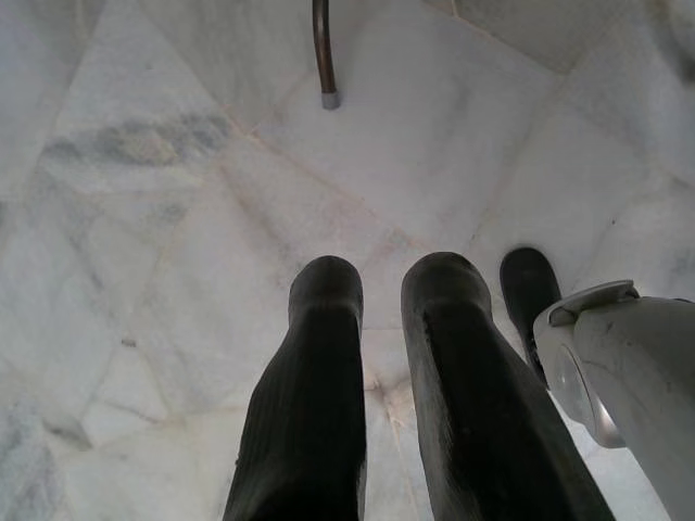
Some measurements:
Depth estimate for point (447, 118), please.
About 53.5 cm.
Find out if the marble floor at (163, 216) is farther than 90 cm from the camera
No.
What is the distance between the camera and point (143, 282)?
About 66.3 cm.
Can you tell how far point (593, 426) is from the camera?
About 26.2 cm.
